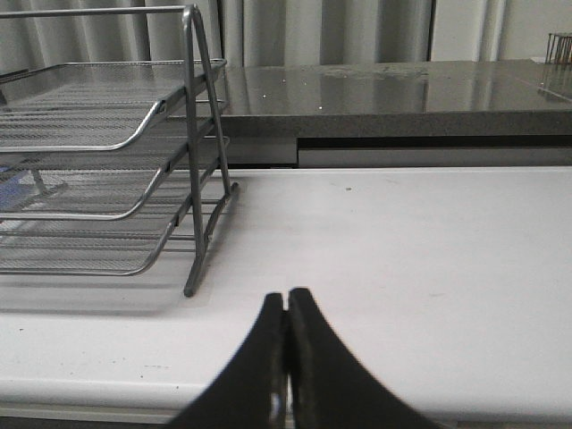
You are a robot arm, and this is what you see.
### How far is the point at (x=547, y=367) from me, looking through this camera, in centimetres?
34.6 centimetres

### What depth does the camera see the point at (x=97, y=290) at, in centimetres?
45.6 centimetres

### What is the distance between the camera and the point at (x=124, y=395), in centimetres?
34.2 centimetres

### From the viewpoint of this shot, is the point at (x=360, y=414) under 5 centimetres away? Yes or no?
no

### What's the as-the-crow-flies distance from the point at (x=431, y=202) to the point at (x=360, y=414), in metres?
0.593 metres

